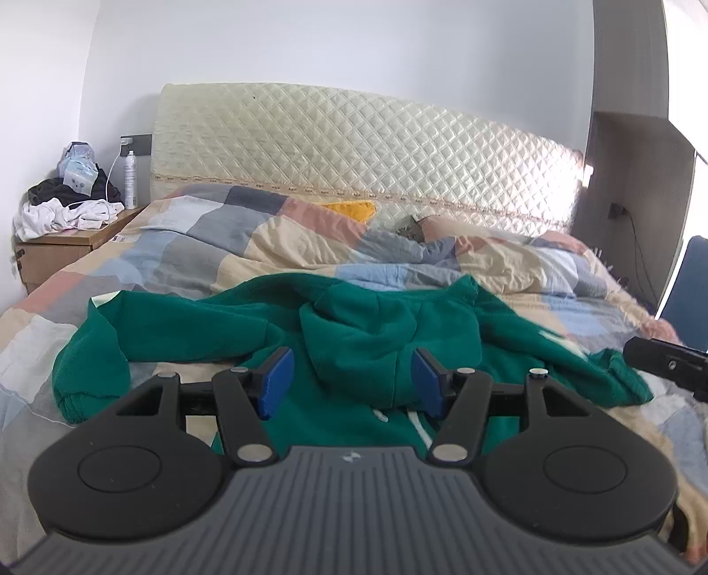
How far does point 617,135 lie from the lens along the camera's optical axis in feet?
3.88

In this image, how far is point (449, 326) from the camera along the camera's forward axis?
1.558ft

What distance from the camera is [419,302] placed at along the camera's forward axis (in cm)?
53.9

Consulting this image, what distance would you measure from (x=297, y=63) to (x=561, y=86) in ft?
3.96

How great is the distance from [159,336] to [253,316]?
0.488 ft

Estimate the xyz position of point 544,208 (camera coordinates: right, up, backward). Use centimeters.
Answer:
(82.9, 30.2, -125.1)

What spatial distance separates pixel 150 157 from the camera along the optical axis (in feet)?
3.46

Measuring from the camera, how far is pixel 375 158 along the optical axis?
111.1 centimetres

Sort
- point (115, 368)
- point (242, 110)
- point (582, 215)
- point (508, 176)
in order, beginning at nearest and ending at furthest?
point (115, 368), point (242, 110), point (508, 176), point (582, 215)

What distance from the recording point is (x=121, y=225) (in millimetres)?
947

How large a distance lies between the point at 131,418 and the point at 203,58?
4.561 feet

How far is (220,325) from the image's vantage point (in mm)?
443

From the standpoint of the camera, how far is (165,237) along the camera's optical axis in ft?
2.41

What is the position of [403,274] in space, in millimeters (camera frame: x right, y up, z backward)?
(117, 6, -786)

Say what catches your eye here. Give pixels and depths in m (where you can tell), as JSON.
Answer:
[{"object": "rumpled patchwork duvet", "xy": [283, 239], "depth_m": 0.808}, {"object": "wooden nightstand", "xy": [62, 248]}, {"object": "spray bottle", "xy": [131, 182], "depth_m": 1.056}, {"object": "blue chair", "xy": [690, 288]}, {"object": "quilted cream headboard", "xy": [354, 146], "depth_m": 1.091}, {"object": "large green hoodie", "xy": [381, 327]}]

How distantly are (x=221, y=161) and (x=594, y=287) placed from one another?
1323 millimetres

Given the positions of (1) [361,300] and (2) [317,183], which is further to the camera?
(2) [317,183]

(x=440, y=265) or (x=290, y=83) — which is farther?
(x=290, y=83)
